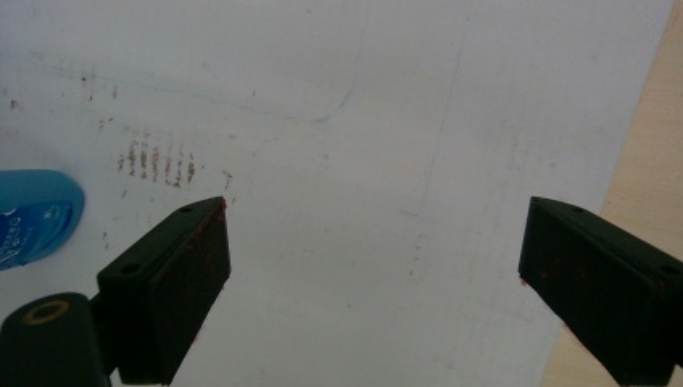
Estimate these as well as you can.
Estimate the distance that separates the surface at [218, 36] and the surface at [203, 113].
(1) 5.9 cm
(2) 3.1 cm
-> (1)
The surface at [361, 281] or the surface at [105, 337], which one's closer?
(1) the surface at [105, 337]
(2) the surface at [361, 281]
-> (1)
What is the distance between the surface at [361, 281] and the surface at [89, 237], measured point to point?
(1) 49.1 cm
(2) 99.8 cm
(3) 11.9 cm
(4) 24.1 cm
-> (4)
